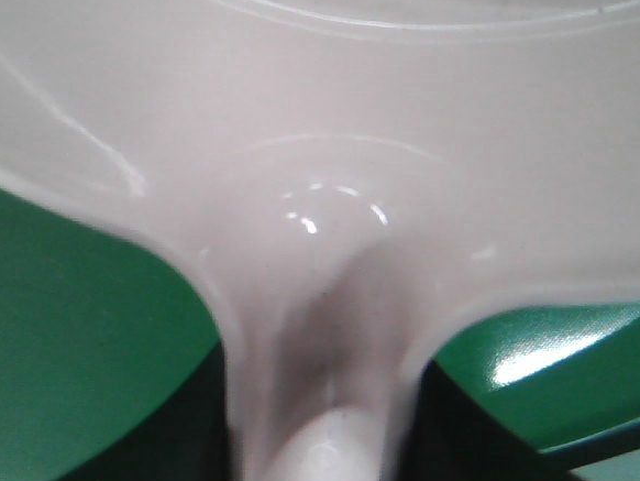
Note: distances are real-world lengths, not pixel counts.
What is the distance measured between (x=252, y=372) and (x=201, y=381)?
0.043 ft

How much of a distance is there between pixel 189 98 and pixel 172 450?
6.6 centimetres

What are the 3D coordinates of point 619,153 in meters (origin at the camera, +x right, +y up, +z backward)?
(0.059, 0.017, -0.108)

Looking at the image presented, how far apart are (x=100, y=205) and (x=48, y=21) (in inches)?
1.78

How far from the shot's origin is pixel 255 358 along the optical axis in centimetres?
10.6

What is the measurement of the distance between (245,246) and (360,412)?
39mm

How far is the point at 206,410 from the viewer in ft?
0.286

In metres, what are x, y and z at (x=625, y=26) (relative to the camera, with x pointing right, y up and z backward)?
(0.057, 0.040, -0.101)

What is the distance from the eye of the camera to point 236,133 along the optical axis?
11.1 centimetres

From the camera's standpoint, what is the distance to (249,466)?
100 mm

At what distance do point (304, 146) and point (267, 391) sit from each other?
0.160ft

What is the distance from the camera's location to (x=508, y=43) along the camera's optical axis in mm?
105

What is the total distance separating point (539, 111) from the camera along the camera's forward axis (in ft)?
0.354

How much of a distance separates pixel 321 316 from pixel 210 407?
0.092 feet

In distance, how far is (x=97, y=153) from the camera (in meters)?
0.111

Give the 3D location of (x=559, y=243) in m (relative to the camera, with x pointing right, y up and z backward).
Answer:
(0.050, -0.001, -0.114)

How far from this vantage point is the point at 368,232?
10.8 cm

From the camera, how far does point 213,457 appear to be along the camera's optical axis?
89 mm
